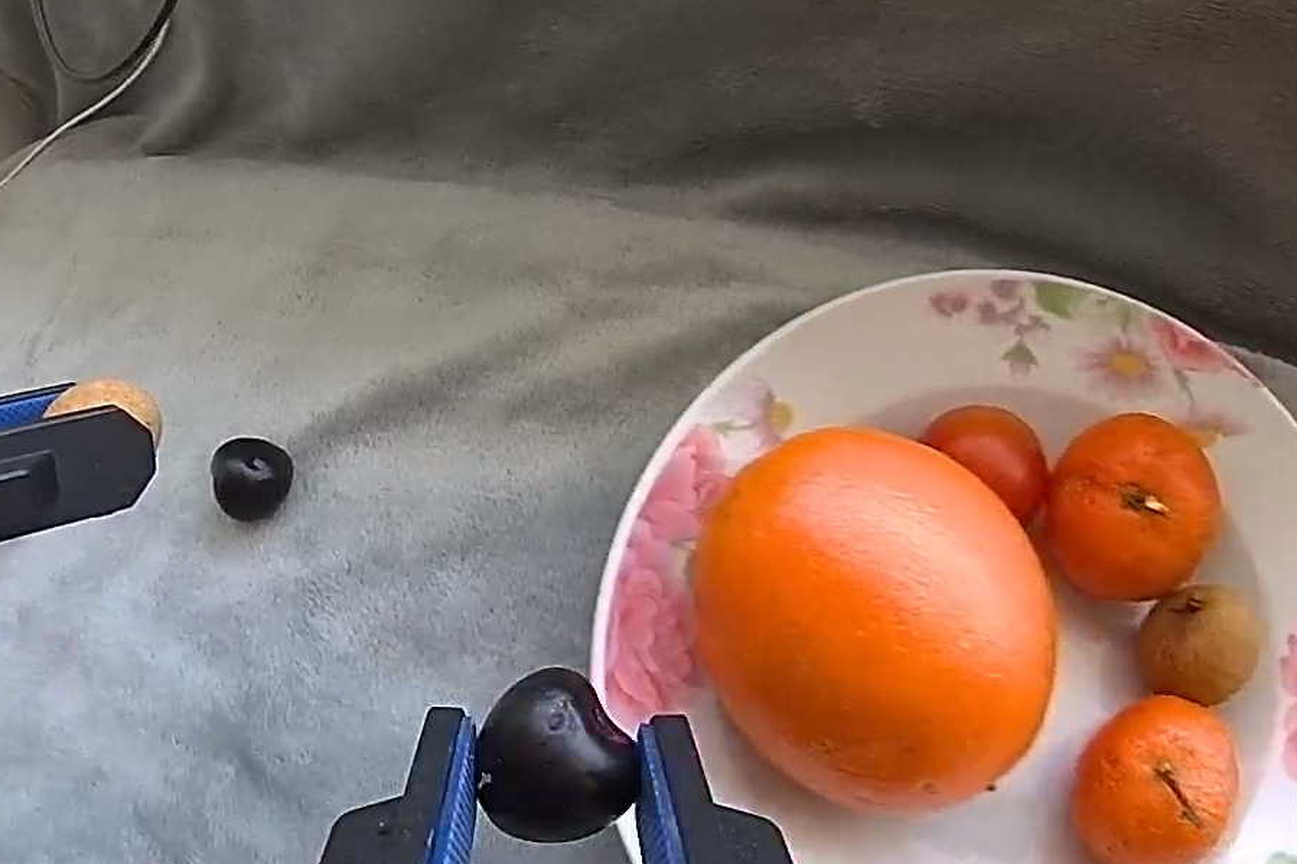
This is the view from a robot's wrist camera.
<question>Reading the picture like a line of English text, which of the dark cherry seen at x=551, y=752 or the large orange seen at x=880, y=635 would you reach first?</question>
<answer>the dark cherry</answer>
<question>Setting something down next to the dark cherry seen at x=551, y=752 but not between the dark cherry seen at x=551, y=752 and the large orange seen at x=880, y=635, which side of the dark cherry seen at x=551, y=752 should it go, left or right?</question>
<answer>left</answer>
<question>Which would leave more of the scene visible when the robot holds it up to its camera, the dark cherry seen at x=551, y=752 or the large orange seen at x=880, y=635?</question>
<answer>the dark cherry</answer>
